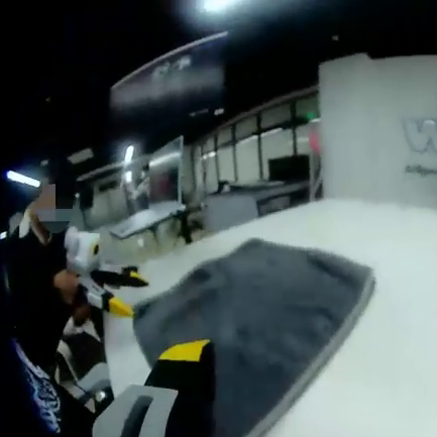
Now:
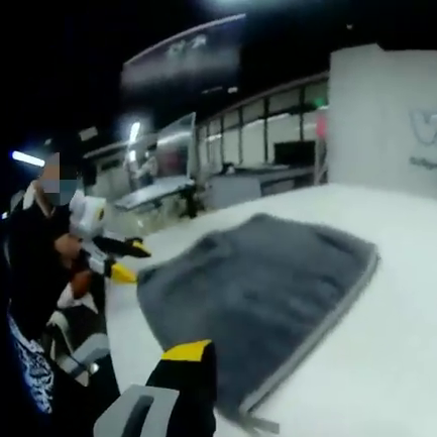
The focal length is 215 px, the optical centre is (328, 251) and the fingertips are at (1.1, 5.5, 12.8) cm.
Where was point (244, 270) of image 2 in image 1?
[238, 303]
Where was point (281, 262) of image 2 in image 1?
[273, 294]
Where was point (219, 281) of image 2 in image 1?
[213, 315]
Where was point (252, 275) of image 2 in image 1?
[246, 307]
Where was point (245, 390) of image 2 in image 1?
[242, 430]
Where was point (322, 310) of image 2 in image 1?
[316, 344]
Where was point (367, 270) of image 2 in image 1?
[363, 297]
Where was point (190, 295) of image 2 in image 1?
[184, 332]
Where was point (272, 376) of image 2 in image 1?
[267, 416]
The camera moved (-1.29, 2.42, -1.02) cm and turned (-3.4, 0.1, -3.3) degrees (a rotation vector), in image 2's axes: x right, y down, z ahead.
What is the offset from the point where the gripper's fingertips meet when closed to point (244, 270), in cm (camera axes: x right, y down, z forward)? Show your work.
Match in image 1: (238, 303)
Lens distortion: too large to triangulate
Depth ≈ 31.8 cm
Right of the camera ≈ -13.1 cm
Down from the camera ≈ 3.1 cm
From the fingertips = (right, down, depth) − fingertips = (-13.1, 3.1, 31.8) − (1.1, 5.5, 12.8) = (-14.2, -2.4, 19.0) cm
If I closed now, would that point be between the fingertips? no
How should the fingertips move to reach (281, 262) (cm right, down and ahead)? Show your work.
Match in image 1: (273, 294)
Lens distortion: small
Corrected for the turn = (273, 294) rotated by (3.4, -0.1, 3.3) degrees = (271, 278)
Shift in y = 278 − 262 = 16 px
Pixels from centre = 278 − 251 = 27 px
Depth = (focal length × move down − pixels from centre × move ahead) / shift = (215 × 2.42 − 27 × (-1.02)) / 16 = (520.3 − (-27.54)) / 16 = 547.84 / 16 = 34.2 cm
Right of the camera ≈ -7.6 cm
Down from the camera ≈ 1.9 cm
From the fingertips = (right, down, depth) − fingertips = (-7.6, 1.9, 34.2) − (1.1, 5.5, 12.8) = (-8.7, -3.6, 21.4) cm
If I closed now, would that point be between the fingertips? no
